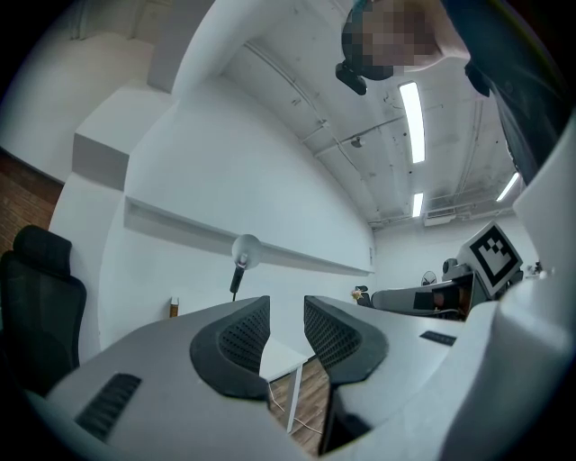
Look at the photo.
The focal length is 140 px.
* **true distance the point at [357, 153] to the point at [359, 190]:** 2.8 ft
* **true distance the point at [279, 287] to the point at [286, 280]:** 0.4 ft
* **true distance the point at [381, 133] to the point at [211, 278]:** 9.4 ft
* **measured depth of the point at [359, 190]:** 8.8 ft
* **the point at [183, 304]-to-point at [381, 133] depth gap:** 3.1 ft
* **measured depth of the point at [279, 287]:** 4.3 ft
